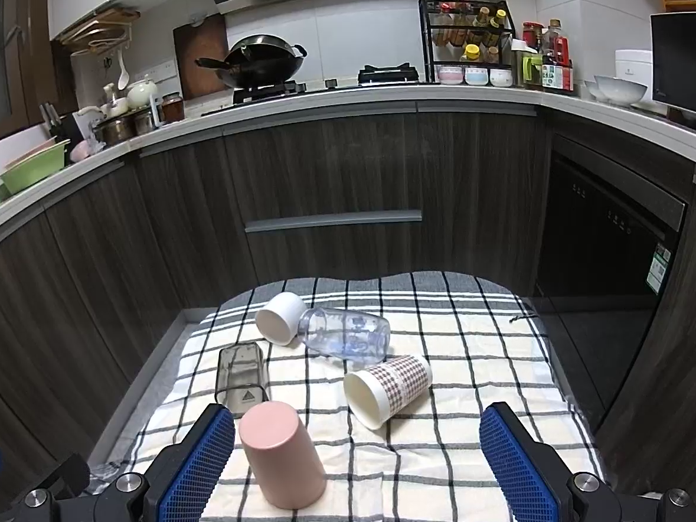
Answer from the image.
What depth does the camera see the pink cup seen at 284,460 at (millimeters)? 304 millimeters.
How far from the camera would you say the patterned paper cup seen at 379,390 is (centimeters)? 39.5 centimeters.
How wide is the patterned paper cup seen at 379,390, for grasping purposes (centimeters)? 6.0 centimeters.
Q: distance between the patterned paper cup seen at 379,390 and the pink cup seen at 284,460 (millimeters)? 136 millimeters.
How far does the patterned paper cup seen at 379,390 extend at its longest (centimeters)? 10.7 centimeters.
